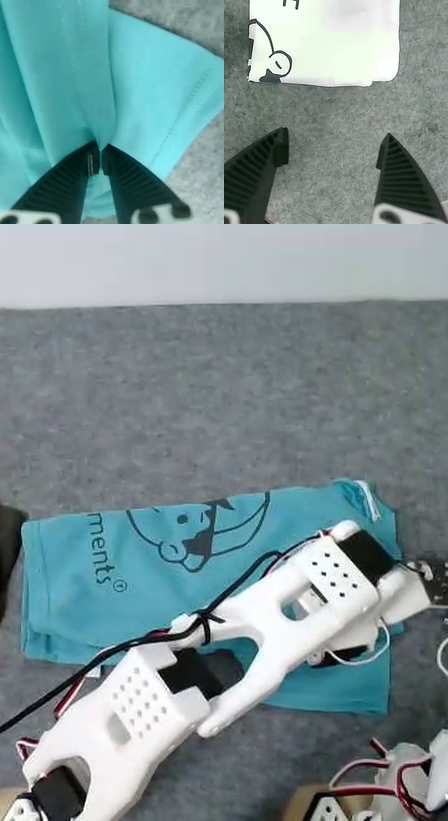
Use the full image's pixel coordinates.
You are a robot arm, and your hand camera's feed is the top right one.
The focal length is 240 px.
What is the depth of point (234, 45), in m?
0.258
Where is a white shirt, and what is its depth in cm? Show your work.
Position in the image: (326, 26)
Edges: (248, 27), (399, 27)
Apparent size = 399 - 248 = 151 px
Real size: about 15.9 cm
Distance = focal length * real size / apparent size = 240 * 15.9 / 151 = 25.3 cm
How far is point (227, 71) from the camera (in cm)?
26.0
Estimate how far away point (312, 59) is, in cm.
25.3
